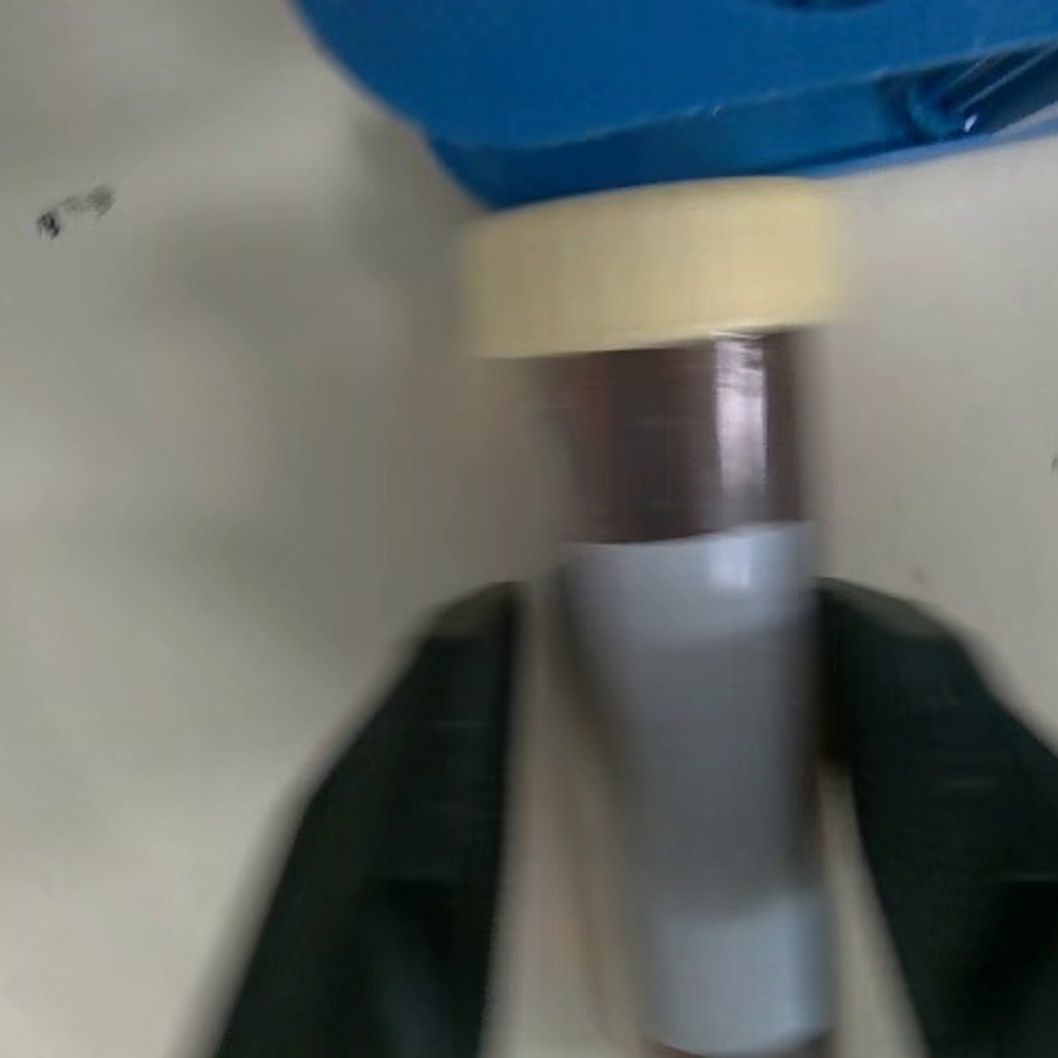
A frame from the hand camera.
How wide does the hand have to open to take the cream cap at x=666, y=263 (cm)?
1.3 cm
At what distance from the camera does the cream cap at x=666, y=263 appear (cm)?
7.5 cm
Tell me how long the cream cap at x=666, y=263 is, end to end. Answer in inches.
1.4 in
